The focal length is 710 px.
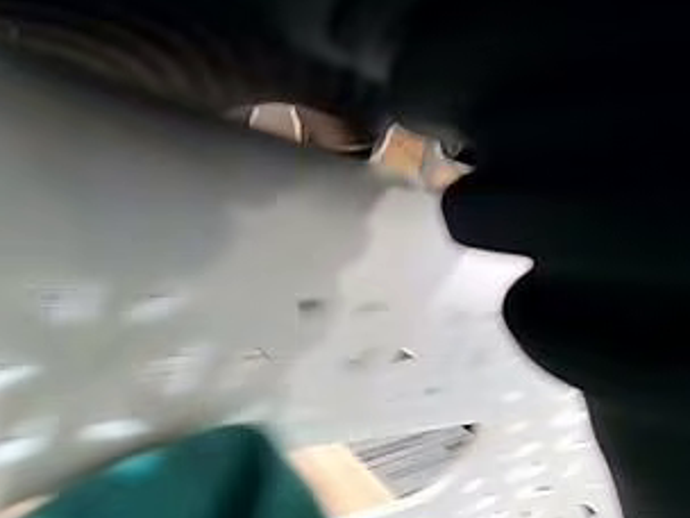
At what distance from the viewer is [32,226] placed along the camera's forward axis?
71 millimetres

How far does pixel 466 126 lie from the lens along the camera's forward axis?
6.4 cm

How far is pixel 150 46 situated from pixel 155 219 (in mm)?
18

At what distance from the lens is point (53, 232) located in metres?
0.07

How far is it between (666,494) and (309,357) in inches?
2.19

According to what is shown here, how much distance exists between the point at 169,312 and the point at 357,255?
0.03 m

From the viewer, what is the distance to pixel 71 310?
0.252 feet

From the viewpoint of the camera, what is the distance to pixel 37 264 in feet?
0.24

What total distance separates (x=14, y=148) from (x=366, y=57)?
0.111ft

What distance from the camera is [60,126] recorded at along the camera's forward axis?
2.69 inches

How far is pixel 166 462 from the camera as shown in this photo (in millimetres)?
89

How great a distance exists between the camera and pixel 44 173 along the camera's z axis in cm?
6.9

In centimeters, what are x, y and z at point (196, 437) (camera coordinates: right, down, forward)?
(-2.0, 2.4, 9.2)

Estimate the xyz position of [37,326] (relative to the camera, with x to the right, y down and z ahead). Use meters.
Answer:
(-0.033, 0.007, 0.075)

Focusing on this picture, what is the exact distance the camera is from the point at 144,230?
3.10 inches

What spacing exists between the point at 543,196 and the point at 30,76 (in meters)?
0.05

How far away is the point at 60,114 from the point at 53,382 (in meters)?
0.03

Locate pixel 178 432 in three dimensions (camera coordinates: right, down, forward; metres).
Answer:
(-0.023, 0.024, 0.094)
